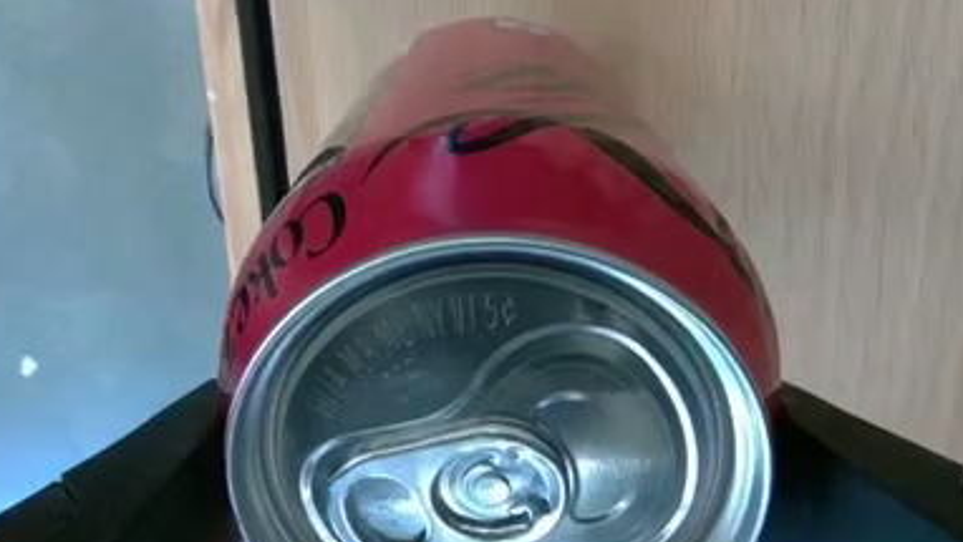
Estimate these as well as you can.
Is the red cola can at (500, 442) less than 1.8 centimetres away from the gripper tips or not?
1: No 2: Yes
1: No
